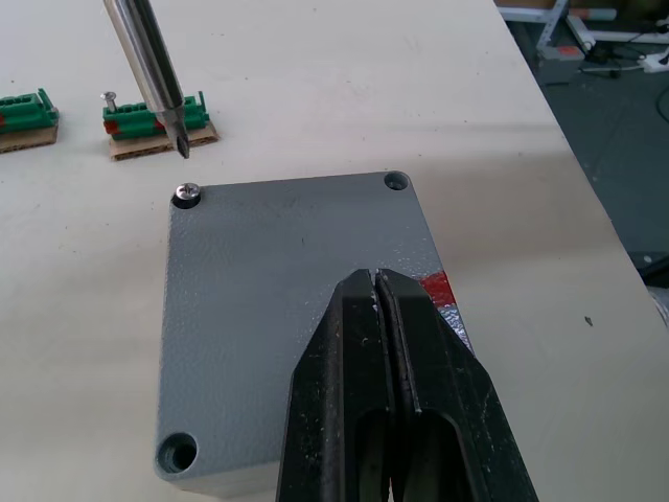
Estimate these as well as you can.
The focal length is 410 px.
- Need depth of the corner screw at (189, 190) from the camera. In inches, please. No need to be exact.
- 5 in
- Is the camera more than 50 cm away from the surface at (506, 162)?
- nope
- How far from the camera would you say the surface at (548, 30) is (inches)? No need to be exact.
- 54 in
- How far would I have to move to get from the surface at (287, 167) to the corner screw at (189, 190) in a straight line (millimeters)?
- 90 mm
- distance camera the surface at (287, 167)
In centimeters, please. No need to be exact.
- 20 cm
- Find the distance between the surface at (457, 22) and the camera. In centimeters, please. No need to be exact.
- 30 cm
